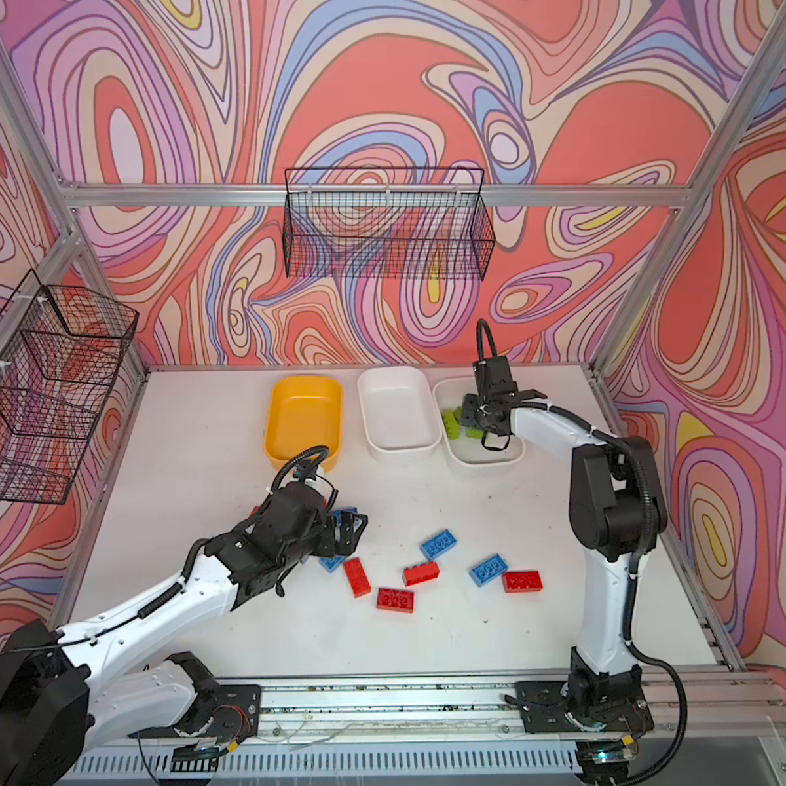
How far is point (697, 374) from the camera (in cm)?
92.6
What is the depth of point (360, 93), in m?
0.83
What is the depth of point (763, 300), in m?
0.78
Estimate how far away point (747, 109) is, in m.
0.80
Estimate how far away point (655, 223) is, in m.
0.99
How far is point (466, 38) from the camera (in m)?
0.78
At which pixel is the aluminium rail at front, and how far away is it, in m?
(361, 729), 0.736 m
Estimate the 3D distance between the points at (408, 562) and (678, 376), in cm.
67.3
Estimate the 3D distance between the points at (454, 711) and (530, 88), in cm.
104.7
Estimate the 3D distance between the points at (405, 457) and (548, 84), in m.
0.74
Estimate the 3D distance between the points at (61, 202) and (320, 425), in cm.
67.8
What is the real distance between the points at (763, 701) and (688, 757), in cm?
19.2
